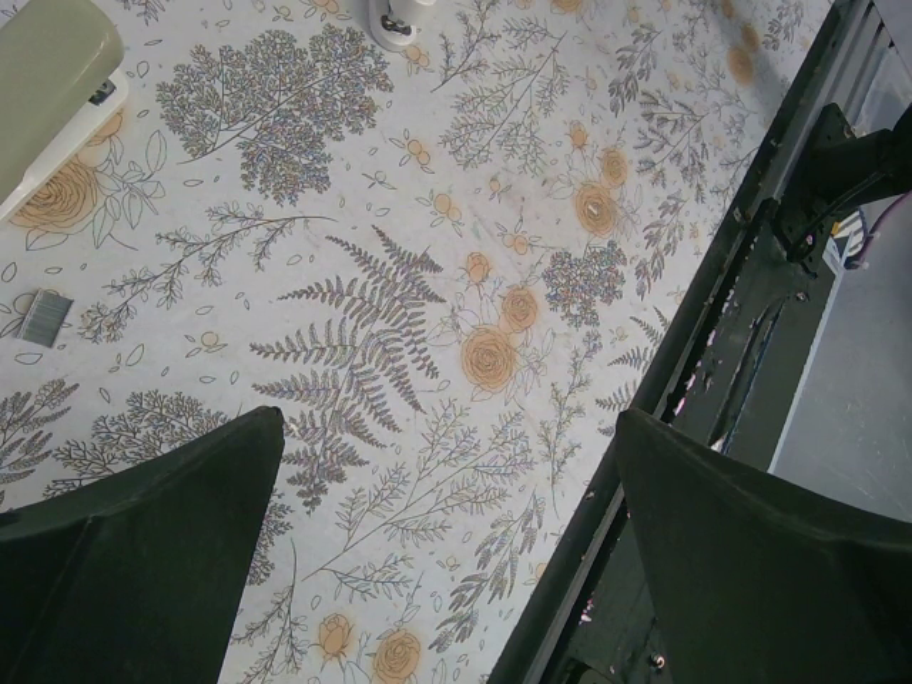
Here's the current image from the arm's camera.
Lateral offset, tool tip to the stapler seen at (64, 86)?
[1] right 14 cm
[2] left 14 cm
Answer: [2]
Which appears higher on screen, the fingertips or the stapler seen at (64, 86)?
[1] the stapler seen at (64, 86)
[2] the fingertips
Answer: [1]
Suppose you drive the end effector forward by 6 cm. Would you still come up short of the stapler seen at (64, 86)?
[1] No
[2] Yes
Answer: [2]
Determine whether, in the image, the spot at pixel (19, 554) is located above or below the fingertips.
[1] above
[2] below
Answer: [2]
